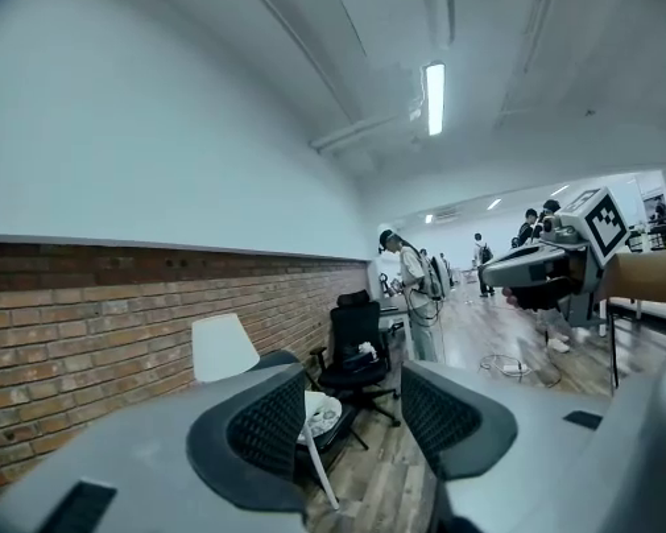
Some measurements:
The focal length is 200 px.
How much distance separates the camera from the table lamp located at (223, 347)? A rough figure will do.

That's 21 in.

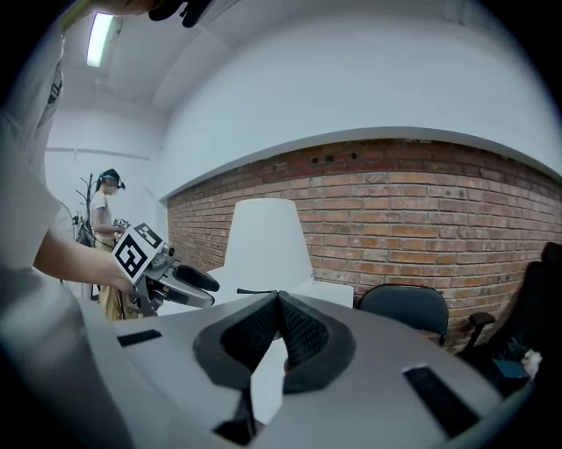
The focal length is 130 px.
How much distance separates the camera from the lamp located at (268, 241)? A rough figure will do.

That's 10 in.

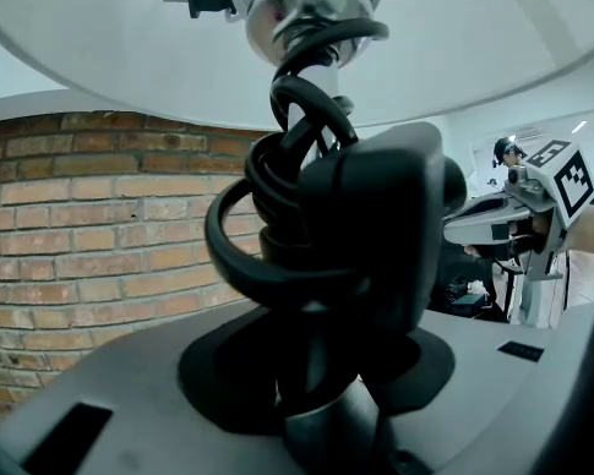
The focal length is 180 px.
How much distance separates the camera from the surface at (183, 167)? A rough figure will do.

That's 16 in.

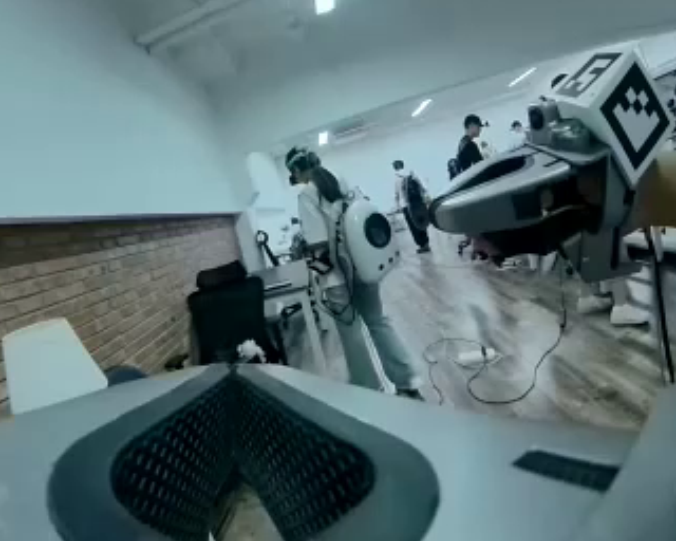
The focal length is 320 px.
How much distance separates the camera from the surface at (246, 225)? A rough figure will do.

That's 137 in.

